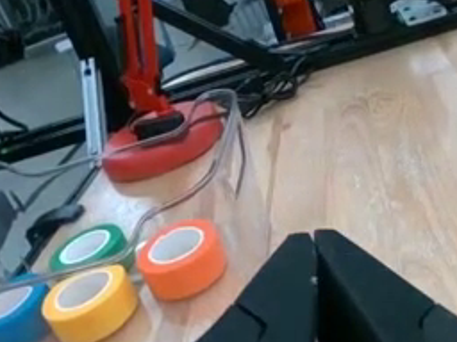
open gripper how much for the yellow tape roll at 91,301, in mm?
59mm

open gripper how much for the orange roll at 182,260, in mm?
59mm

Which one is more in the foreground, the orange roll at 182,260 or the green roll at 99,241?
the orange roll

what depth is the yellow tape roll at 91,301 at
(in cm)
39.0cm

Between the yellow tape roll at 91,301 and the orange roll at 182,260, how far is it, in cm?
6.7cm

